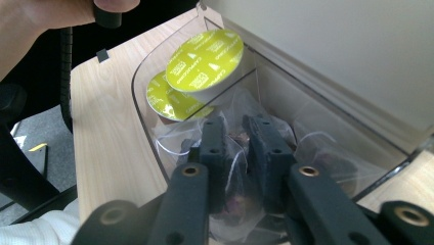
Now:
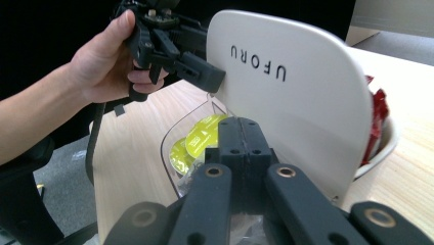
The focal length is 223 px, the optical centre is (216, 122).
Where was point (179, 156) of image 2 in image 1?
[159, 93]
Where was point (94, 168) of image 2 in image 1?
[74, 120]
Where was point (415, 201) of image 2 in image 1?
out of view
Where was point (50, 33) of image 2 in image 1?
out of view
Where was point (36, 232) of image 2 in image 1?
[25, 189]
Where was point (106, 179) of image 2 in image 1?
[87, 131]
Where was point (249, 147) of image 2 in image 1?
on the gripper
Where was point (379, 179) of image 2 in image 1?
hidden
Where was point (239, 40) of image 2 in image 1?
out of view
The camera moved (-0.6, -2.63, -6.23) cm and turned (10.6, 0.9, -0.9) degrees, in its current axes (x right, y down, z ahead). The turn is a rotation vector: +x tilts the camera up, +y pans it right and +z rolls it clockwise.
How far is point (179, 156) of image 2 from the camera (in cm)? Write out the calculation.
Same point in image 1: (159, 93)
Lens distortion: small
Without the rotation = (159, 93) rotated by (-10.6, -0.9, 0.9) degrees = (156, 133)
Parallax in x = 156 − 179 = -23 px
Pixels from centre = 156 − 216 = -60 px
Depth = (focal length × move right − pixels from centre × move ahead) / parallax = (223 × (-0.6) − (-60) × (-6.23)) / (-23) = (-133.8 − 373.8) / (-23) = -507.6 / (-23) = 22.1 cm
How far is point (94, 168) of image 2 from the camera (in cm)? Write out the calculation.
Same point in image 1: (74, 120)
Lens distortion: small
Without the rotation = (74, 120) rotated by (-10.6, -0.9, 0.9) degrees = (67, 160)
Parallax in x = 67 − 94 = -27 px
Pixels from centre = 67 − 216 = -149 px
Depth = (focal length × move right − pixels from centre × move ahead) / parallax = (223 × (-0.6) − (-149) × (-6.23)) / (-27) = (-133.8 − 928.27) / (-27) = -1062.07 / (-27) = 39.3 cm
